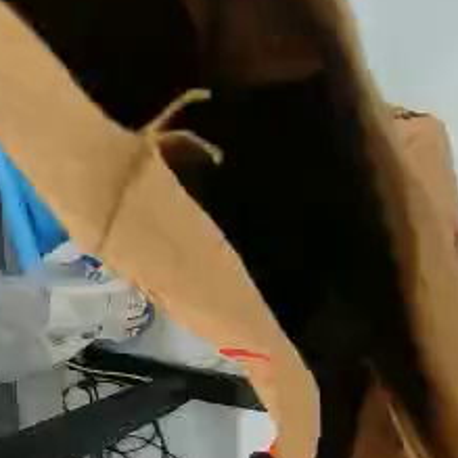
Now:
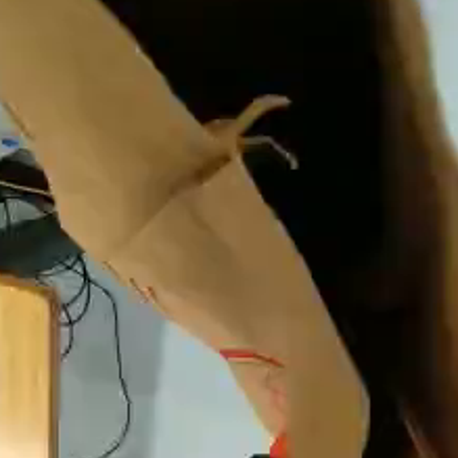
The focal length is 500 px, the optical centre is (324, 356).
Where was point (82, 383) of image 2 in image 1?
out of view
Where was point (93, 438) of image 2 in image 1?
out of view
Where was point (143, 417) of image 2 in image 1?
out of view
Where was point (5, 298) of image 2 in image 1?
out of view
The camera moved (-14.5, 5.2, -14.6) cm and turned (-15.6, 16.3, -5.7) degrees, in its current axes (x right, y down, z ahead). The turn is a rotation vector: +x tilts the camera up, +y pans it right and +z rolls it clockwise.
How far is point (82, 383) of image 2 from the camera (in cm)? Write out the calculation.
Same point in image 1: out of view, so can't triangulate
Depth ≈ 138.2 cm
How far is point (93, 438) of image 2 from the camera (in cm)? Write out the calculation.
Same point in image 1: out of view, so can't triangulate
Depth ≈ 145.6 cm
